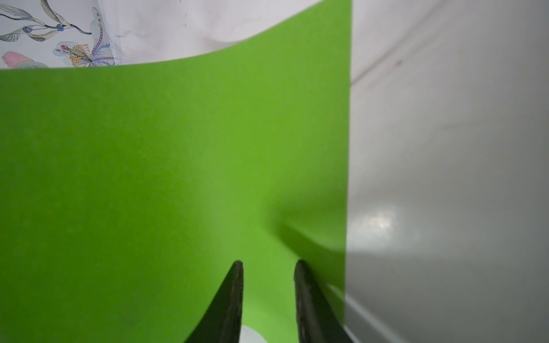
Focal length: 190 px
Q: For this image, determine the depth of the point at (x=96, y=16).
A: 499 mm
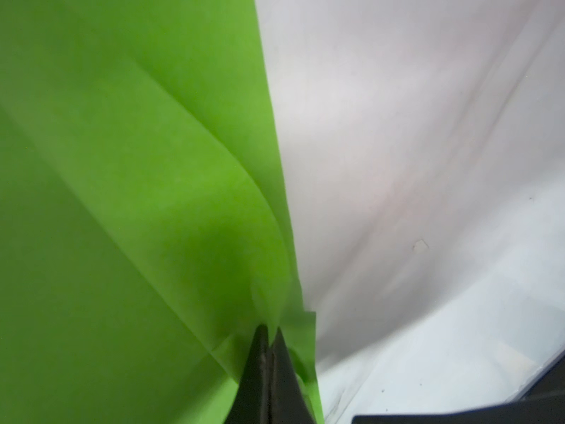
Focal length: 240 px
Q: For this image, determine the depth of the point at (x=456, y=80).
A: 106 mm
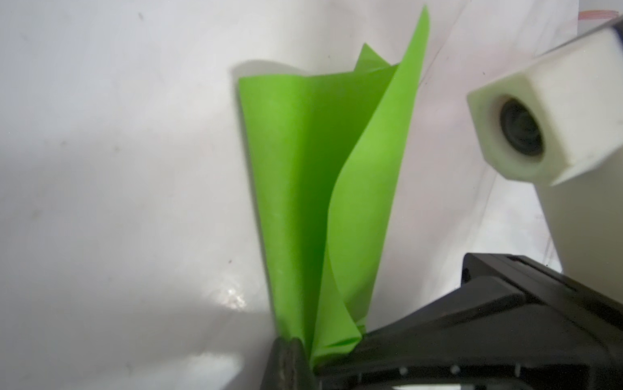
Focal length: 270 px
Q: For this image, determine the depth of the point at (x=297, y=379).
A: 73 mm
